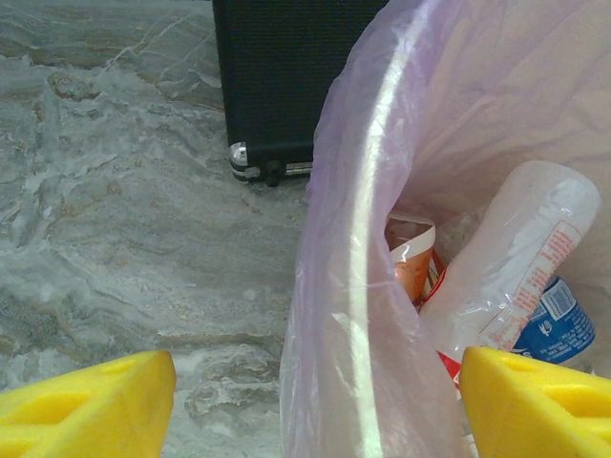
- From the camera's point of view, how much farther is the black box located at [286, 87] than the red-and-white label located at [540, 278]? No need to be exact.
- Approx. 128 millimeters
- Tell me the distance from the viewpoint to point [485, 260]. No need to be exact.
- Approx. 226 millimeters
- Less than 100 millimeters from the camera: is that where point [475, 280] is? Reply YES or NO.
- NO
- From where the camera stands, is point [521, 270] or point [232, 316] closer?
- Point [521, 270]
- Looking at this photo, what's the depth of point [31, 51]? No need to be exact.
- Approx. 388 millimeters
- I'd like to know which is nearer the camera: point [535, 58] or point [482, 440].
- Point [482, 440]
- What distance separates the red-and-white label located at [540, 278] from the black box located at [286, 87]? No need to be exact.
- Approx. 257 millimeters
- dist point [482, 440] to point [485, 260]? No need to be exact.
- Approx. 161 millimeters
